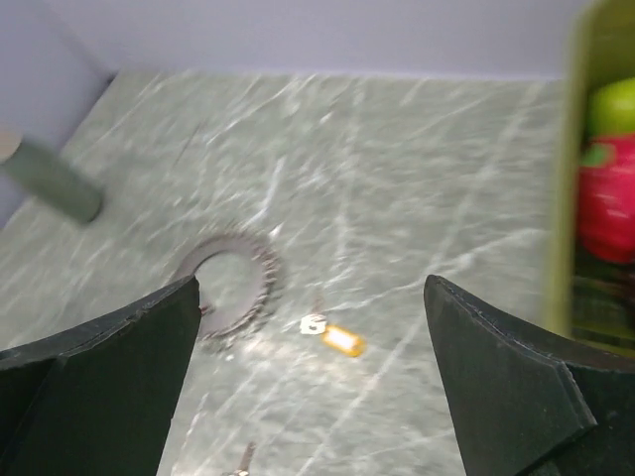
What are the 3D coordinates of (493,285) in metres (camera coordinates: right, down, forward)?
(0.174, 0.051, 0.401)

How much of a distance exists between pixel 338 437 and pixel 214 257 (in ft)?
0.88

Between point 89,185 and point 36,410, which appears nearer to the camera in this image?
point 36,410

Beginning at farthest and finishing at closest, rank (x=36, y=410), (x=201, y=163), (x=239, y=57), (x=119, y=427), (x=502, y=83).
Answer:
(x=239, y=57) → (x=201, y=163) → (x=502, y=83) → (x=119, y=427) → (x=36, y=410)

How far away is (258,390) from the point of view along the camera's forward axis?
0.41m

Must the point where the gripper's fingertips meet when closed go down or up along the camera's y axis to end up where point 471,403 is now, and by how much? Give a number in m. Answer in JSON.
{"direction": "down", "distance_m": 0.026}

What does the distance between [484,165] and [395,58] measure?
0.702 feet

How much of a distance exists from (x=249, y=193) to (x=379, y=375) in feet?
0.98

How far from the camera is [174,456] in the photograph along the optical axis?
404 millimetres

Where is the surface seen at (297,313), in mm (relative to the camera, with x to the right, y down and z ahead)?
(-31, 88, 443)

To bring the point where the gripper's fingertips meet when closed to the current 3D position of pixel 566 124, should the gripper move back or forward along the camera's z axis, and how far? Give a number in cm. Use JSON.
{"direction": "forward", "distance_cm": 12.6}

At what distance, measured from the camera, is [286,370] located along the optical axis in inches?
16.38

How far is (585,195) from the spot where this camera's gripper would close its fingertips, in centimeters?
27.8

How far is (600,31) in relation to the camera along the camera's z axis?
0.34 meters

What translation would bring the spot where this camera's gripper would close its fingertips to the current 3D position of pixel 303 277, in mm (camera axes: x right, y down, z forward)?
(-20, 30, 315)

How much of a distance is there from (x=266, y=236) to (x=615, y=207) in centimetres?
36.6

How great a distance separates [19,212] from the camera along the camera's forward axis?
669 millimetres

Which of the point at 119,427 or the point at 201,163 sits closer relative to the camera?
the point at 119,427

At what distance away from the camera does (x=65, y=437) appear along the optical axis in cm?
7.4

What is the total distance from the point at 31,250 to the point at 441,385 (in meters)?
0.64

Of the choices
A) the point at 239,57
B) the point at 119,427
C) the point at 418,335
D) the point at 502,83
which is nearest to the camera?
the point at 119,427

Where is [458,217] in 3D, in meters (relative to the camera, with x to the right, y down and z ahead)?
(0.154, -0.021, 0.447)

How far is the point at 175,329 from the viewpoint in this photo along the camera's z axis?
124mm

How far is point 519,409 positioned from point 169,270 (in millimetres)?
508

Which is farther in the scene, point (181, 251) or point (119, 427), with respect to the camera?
point (181, 251)

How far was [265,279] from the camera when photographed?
0.48 m

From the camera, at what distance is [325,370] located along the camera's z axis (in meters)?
0.41
